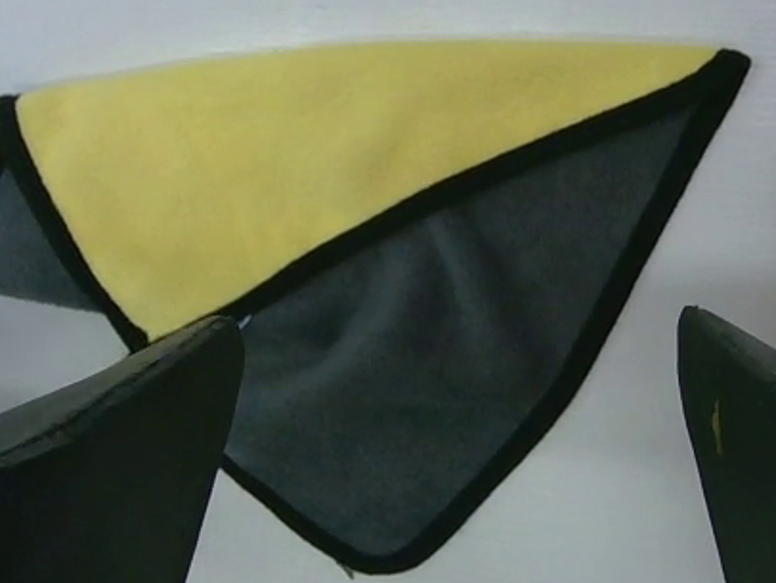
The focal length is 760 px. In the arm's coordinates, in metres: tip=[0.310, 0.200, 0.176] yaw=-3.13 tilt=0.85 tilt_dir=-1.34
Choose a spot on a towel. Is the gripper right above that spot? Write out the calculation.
Towel: at (423, 220)
Where the gripper would land: (563, 265)
Error right in the image ~ -0.056 m
Error up in the image ~ 0.018 m
Image right, in the arm's axes = (cos(yaw), sin(yaw)) = (cos(-3.13), sin(-3.13)) = (-1.000, -0.012)
Image up, in the arm's axes = (-sin(yaw), cos(yaw)) = (0.012, -1.000)
Move = error right * image right + error up * image up = -0.056 * (-1.000, -0.012) + 0.018 * (0.012, -1.000) = (0.056, -0.017) m
Target = tip + move = (0.310, 0.200) + (0.056, -0.017) = (0.366, 0.183) m
Distance to move = sqrt(0.056**2 + (-0.017)**2) = 0.059 m
Lined up (within 0.02 m)? 0.059 >= 0.02, so no
